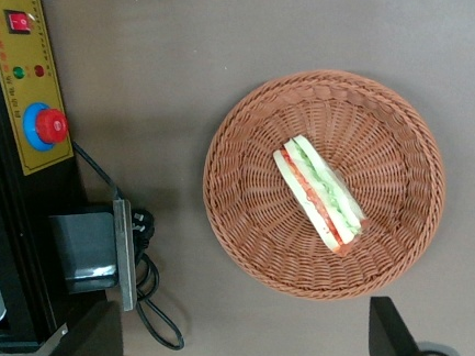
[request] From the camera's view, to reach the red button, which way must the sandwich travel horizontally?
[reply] left
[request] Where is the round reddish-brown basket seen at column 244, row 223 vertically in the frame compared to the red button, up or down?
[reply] down
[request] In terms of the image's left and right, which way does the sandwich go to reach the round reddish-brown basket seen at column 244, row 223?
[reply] left
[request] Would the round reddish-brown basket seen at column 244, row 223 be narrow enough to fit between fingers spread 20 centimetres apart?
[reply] No
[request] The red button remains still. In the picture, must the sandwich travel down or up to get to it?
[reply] up
